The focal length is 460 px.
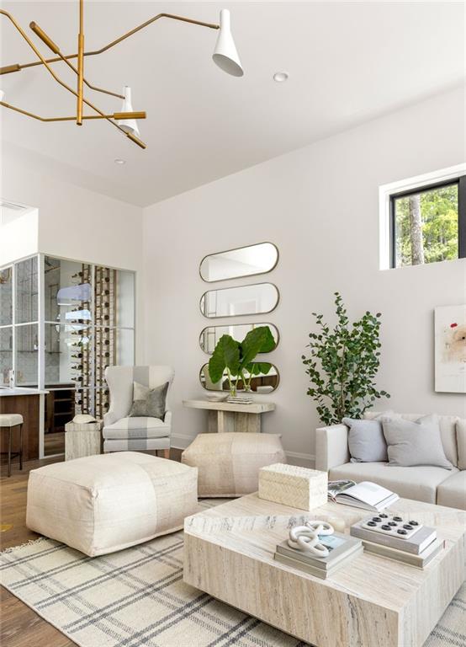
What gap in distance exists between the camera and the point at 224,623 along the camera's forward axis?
178 cm

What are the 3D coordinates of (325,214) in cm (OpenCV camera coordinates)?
(85, -100, 421)

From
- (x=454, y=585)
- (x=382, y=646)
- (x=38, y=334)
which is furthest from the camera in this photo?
(x=38, y=334)

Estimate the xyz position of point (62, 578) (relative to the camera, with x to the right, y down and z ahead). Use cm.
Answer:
(-80, 119, 214)

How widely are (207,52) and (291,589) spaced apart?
3100 millimetres

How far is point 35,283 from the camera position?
197 inches

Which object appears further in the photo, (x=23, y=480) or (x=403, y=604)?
(x=23, y=480)

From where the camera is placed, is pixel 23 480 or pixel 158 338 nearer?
pixel 23 480

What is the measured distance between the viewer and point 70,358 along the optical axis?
5.17 metres

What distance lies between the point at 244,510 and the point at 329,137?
3.41 meters

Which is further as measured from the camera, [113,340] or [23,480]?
[113,340]

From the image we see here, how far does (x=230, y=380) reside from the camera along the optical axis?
476cm

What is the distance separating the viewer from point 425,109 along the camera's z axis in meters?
3.61

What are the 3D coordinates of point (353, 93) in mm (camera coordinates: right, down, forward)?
(924, -1754, 3516)

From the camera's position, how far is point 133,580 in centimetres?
212

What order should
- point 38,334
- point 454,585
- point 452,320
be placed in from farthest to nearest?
point 38,334
point 452,320
point 454,585

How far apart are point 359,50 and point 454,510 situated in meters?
2.81

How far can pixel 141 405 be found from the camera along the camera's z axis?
442cm

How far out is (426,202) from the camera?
3799 millimetres

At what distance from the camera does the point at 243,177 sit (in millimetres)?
4926

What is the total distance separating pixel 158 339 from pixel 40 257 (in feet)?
5.48

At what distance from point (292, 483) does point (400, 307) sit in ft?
6.68

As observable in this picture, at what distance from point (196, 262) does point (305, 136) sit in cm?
190
